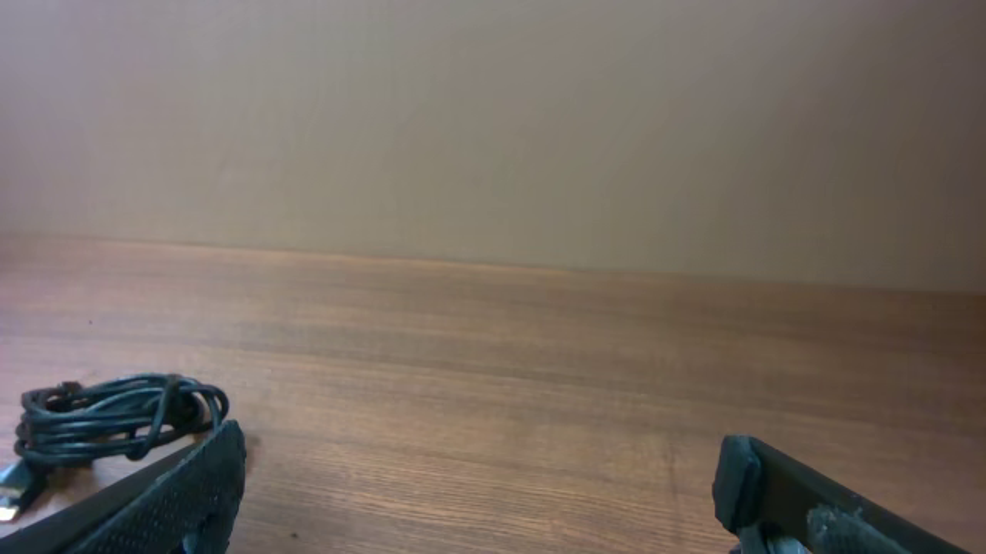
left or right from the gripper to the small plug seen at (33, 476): Left
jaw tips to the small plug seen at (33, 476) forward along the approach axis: 15.7 centimeters
